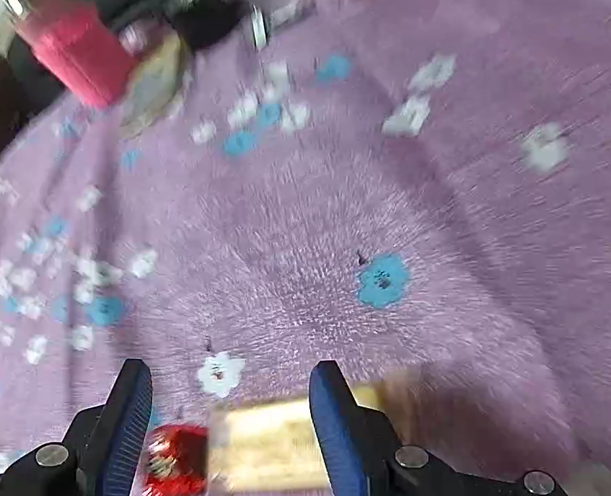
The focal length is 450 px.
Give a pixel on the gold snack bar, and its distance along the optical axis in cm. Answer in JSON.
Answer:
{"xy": [271, 447], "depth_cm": 15.6}

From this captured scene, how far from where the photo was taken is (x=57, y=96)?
4.454 ft

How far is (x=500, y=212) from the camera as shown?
0.536ft

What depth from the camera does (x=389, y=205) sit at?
194 mm

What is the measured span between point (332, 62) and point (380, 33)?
3.7 centimetres

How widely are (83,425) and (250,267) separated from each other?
0.14 m

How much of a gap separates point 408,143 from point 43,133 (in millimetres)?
546

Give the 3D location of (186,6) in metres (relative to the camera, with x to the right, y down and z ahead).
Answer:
(-0.099, -0.219, 0.346)

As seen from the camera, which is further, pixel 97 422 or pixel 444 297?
pixel 444 297

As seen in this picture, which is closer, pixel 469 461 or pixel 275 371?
pixel 469 461

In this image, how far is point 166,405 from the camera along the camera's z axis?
0.20 metres

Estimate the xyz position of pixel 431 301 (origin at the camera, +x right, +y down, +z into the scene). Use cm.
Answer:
(4.8, 2.0, 16.3)

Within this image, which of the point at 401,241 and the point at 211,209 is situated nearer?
the point at 401,241

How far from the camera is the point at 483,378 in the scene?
13.9cm

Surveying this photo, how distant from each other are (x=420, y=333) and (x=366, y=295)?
30 mm

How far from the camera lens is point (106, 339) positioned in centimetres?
23.6

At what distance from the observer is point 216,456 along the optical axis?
165mm

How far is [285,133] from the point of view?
25.6 centimetres
